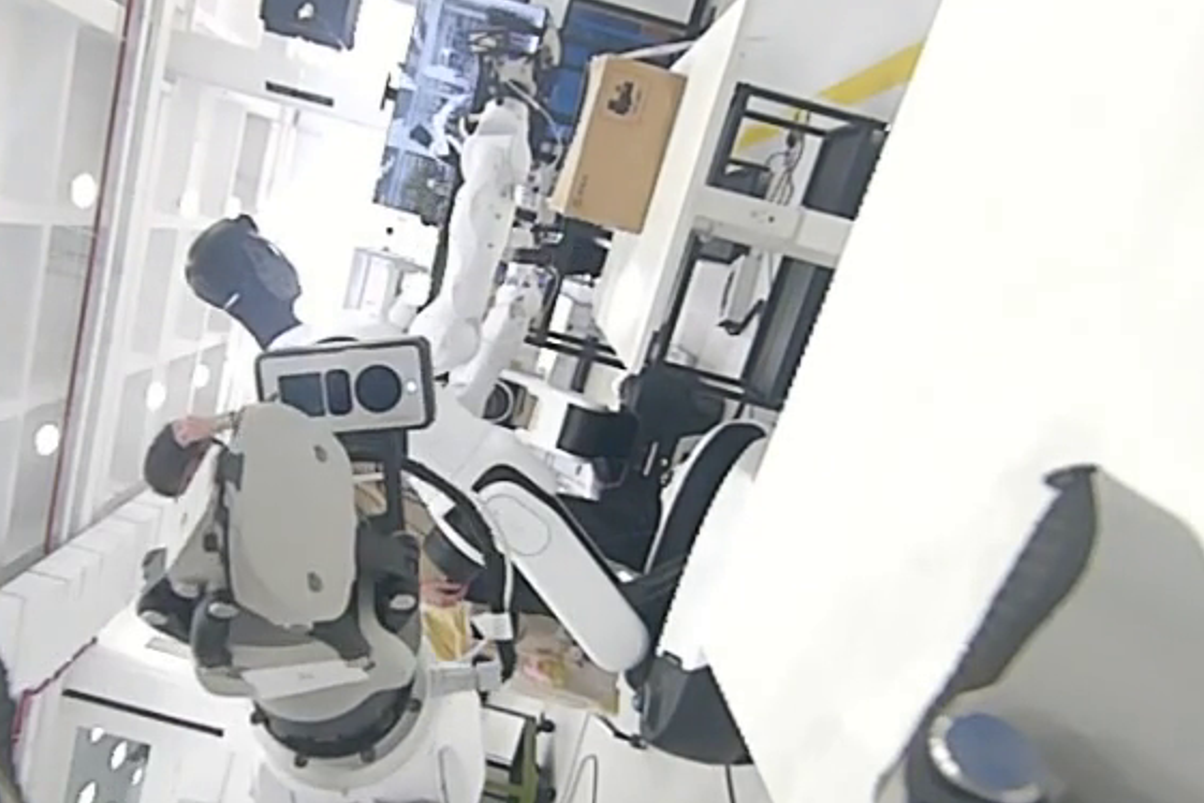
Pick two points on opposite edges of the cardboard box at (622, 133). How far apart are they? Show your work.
Physical size ≈ 29.9 cm
Endpoints: (601, 225), (639, 62)
Apparent size = √((639 - 601)² + (225 - 62)²) = 167 px
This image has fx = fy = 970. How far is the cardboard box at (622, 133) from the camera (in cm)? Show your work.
Distance from the camera = focal length × physical size / apparent size = 970 × 29.9 / 167 = 173.7 cm
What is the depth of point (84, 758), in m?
5.08
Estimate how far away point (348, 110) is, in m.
5.07
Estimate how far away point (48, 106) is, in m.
4.72
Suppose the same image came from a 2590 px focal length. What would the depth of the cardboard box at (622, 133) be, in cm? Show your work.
Distance from the camera = focal length × physical size / apparent size = 2590 × 29.9 / 167 = 463.7 cm
